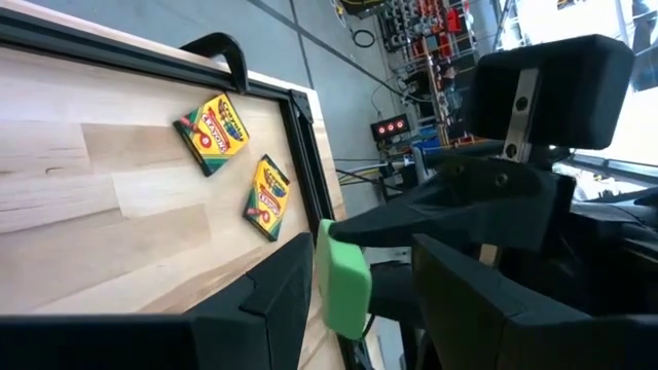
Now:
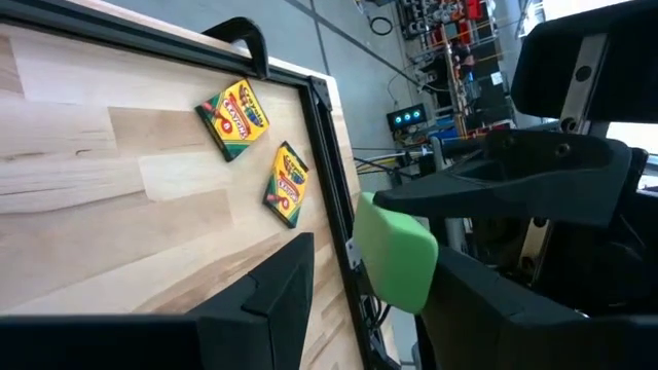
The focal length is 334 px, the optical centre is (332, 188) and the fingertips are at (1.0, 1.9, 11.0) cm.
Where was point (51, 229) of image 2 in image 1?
[19, 250]
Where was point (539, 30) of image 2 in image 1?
[484, 62]
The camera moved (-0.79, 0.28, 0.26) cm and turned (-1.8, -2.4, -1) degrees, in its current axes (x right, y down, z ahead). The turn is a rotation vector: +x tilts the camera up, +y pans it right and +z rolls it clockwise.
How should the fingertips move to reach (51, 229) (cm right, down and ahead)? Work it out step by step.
In image 1: (19, 250)
Lens distortion: small
Without the rotation = (19, 250) rotated by (1.8, 2.4, 1) degrees = (45, 232)
Disparity in x = 45 - 51 = -6 px, too small to triangulate
Depth ≈ 22.6 cm
Right of the camera ≈ -19.2 cm
Down from the camera ≈ 2.9 cm
From the fingertips = (right, down, depth) - fingertips = (-19.2, 2.9, 22.6) - (1.0, 1.9, 11.0) = (-20.2, 1.0, 11.6) cm
Would the fingertips close on that exact spot? no
